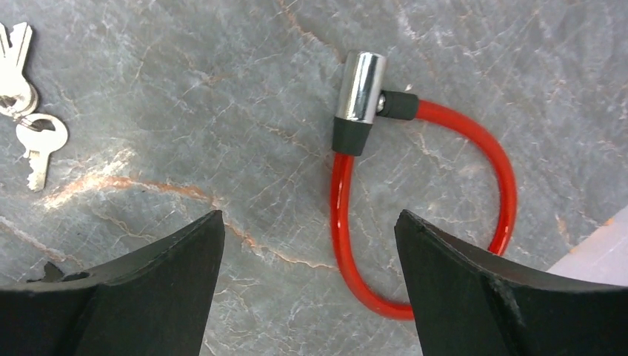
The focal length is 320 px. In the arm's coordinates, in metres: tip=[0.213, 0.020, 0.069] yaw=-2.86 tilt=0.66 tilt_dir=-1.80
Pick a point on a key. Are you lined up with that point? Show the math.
Key: at (44, 141)
Spot straight below the gripper: (274, 176)
Error right in the image ~ -0.115 m
Error up in the image ~ 0.031 m
Image right, in the arm's axes = (cos(yaw), sin(yaw)) = (cos(-2.86), sin(-2.86)) = (-0.961, -0.278)
Image up, in the arm's axes = (-sin(yaw), cos(yaw)) = (0.278, -0.961)
Move = error right * image right + error up * image up = -0.115 * (-0.961, -0.278) + 0.031 * (0.278, -0.961) = (0.119, 0.002) m
New position = tip + move = (0.213, 0.020) + (0.119, 0.002) = (0.332, 0.022) m
Distance to move = sqrt(0.119**2 + 0.002**2) = 0.119 m
Lined up (within 0.02 m)? 0.119 >= 0.02, so no
